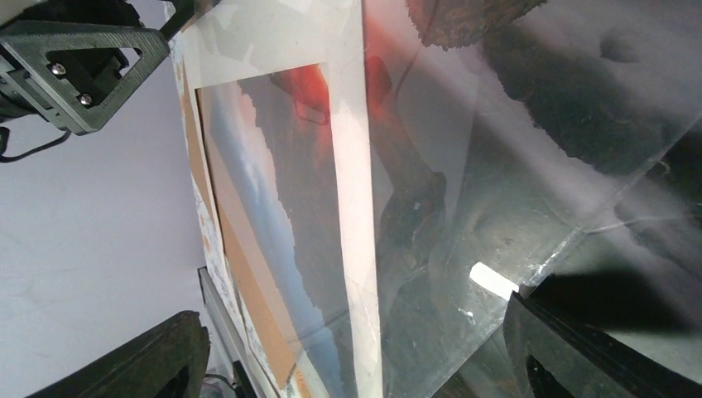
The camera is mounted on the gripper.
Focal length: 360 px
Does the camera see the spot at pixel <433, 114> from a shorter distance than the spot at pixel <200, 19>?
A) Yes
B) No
A) Yes
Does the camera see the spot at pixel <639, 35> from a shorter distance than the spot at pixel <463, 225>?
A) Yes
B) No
A) Yes
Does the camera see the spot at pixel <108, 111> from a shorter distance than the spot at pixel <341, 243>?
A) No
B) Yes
A) No
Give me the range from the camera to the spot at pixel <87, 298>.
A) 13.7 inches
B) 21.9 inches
B) 21.9 inches
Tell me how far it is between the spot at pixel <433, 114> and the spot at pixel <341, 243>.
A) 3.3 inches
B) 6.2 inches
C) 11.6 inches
A) 3.3 inches
